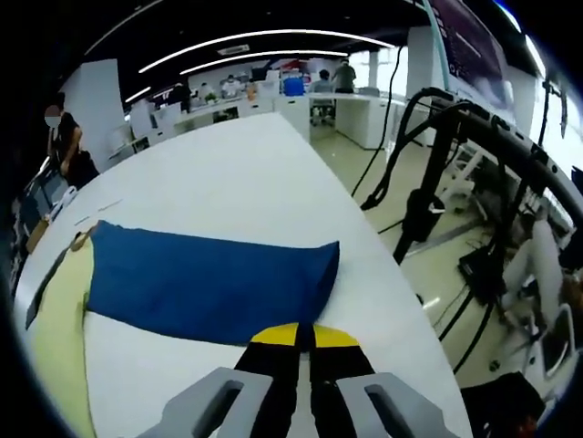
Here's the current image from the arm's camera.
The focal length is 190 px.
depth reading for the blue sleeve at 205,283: 15.1 cm.
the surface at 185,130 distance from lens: 196.0 cm.
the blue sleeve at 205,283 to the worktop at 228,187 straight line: 15.4 cm.
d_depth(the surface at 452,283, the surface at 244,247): 69.9 cm.
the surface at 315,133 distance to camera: 283.0 cm.
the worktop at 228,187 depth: 25.8 cm.
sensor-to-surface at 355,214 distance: 20.6 cm.
